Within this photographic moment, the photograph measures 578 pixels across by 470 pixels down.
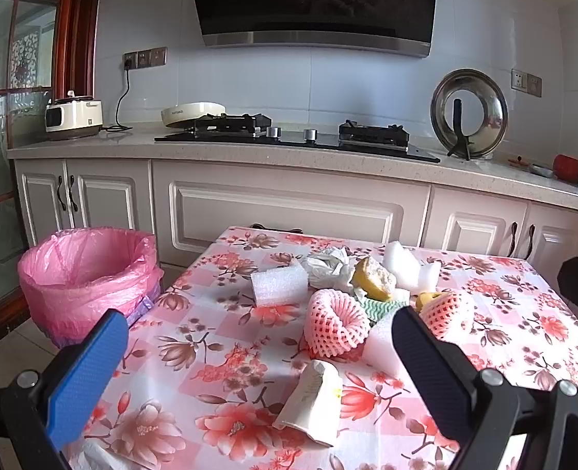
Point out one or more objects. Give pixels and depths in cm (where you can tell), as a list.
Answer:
- gas hob [298, 138]
- floral table [210, 404]: 30.6 cm
- white paper carton [312, 404]: 27.2 cm
- pink bag [89, 278]

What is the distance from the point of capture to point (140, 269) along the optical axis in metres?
0.413

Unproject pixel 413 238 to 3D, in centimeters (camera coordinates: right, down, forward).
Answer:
(31.1, 1.0, 75.4)

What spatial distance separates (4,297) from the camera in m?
1.051

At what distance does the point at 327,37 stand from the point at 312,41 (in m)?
0.060

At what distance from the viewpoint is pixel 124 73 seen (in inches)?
50.47

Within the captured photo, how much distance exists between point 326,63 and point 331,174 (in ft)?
2.216

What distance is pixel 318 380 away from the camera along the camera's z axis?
297mm

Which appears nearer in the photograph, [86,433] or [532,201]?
[86,433]

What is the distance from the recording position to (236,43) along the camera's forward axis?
1088mm

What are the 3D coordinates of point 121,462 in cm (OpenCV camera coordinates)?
(-15.1, 22.0, 21.4)

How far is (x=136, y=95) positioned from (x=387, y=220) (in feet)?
4.256

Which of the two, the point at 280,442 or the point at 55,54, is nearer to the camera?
the point at 280,442

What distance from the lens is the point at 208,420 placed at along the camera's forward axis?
0.935 ft

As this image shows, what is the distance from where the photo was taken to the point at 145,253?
0.451 metres

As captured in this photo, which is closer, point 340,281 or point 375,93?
point 340,281

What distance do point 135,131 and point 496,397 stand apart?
4.913 feet

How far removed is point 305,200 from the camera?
2.532ft
